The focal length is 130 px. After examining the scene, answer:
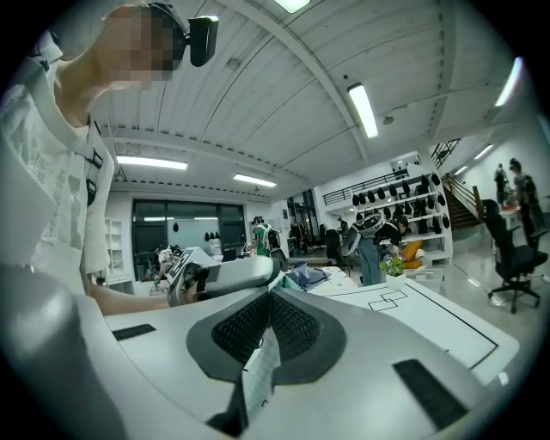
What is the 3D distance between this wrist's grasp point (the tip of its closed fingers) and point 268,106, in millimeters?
2156

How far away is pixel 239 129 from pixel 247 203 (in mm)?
2911

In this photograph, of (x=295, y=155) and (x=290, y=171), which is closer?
(x=295, y=155)

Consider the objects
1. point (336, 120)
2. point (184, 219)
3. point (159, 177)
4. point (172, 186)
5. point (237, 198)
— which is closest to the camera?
point (336, 120)

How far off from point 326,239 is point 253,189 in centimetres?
284.3

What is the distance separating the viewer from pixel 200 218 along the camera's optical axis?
12.487 ft

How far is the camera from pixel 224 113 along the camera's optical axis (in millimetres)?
1431

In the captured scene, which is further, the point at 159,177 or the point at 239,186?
the point at 239,186

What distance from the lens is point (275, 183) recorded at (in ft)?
10.705

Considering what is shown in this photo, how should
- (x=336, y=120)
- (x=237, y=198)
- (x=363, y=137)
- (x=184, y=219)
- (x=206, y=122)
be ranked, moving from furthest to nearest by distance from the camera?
(x=237, y=198), (x=184, y=219), (x=363, y=137), (x=336, y=120), (x=206, y=122)

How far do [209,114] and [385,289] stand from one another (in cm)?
246.9

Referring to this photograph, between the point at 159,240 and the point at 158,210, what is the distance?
0.872 meters

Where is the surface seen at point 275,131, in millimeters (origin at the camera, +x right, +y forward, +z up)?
(73, 1948, 1598)

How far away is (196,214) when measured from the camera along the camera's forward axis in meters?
3.743

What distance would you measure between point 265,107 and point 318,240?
5075 mm

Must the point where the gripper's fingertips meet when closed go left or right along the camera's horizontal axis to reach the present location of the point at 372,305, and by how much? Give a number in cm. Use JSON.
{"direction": "right", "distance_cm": 38.3}

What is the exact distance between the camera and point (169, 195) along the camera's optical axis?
3.078 meters

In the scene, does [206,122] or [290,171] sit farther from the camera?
[290,171]

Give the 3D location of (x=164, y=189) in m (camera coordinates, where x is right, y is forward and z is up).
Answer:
(-2.945, 2.938, 0.960)

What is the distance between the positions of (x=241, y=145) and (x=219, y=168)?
90.7cm

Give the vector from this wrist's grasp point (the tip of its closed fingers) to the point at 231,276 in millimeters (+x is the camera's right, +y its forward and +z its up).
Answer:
(-31, 10, 3)

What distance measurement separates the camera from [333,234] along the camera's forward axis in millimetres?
3461

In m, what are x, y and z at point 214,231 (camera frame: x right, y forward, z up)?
(-1.838, 4.008, -0.243)

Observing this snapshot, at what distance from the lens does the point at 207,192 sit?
3.682 metres

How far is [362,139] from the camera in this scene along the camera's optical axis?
2145 millimetres

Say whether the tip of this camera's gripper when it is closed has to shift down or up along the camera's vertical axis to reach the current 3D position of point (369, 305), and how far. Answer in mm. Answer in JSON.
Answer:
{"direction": "down", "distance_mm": 252}

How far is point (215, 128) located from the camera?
5.474ft
